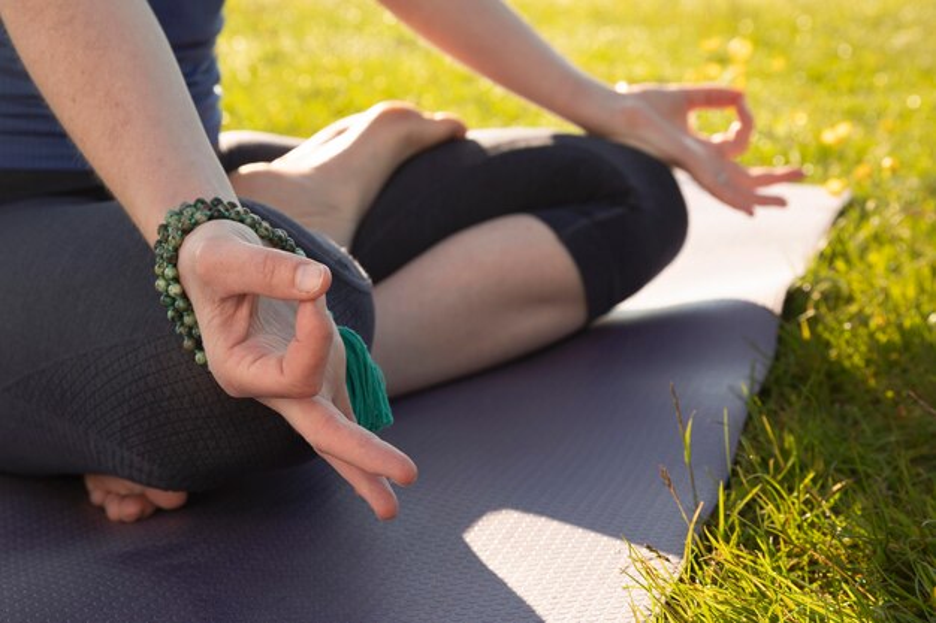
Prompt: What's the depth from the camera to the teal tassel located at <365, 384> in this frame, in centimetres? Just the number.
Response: 121.1

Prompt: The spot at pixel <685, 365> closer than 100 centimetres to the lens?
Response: No

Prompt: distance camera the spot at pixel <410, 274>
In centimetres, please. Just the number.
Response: 161.4

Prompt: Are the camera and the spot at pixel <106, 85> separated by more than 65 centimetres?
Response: Yes

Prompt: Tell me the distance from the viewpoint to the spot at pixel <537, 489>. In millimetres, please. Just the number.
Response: 1414

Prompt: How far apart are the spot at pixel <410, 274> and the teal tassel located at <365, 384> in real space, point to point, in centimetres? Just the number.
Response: 41.1

